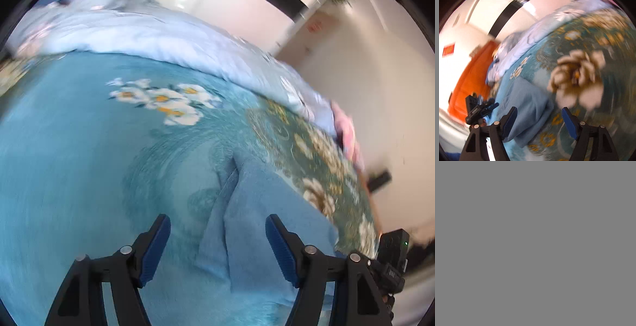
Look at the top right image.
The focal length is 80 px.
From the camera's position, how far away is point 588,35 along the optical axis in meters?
0.165

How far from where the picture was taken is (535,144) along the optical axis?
147 mm

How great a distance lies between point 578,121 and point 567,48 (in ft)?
0.749

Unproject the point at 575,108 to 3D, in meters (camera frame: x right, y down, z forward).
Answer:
(0.068, 0.039, 0.125)

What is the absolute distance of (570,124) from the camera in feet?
0.250

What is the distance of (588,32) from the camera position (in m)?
0.169

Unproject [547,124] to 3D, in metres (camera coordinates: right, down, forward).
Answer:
(0.019, 0.083, 0.153)

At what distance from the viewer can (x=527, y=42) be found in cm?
48.2

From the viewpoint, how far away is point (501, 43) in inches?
41.69

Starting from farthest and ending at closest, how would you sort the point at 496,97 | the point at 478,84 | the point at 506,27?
1. the point at 506,27
2. the point at 478,84
3. the point at 496,97

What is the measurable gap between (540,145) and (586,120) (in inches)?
4.55

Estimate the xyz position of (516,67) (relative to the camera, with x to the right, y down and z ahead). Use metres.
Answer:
(-0.168, -0.144, 0.532)

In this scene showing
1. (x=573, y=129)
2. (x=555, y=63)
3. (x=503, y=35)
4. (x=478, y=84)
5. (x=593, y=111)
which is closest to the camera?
(x=573, y=129)

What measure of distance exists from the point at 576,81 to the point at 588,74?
0.103ft

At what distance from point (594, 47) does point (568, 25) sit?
0.912 ft

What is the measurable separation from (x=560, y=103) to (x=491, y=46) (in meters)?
1.785

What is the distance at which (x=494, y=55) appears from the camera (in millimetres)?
1122

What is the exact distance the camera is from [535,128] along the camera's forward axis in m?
0.152

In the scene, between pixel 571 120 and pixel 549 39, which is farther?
pixel 549 39

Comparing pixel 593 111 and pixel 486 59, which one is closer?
pixel 593 111

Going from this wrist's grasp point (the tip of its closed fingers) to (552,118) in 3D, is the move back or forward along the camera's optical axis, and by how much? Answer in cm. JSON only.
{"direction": "forward", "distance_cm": 2.2}

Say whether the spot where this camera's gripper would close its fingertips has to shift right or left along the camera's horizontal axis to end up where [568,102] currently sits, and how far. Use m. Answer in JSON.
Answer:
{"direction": "right", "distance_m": 0.059}

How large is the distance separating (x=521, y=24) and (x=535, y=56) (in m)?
1.587

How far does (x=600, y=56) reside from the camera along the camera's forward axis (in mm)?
121

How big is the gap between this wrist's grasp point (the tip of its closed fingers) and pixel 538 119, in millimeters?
41

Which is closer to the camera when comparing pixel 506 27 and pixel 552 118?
pixel 552 118

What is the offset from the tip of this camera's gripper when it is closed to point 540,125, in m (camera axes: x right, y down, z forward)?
(0.003, 0.046, 0.022)
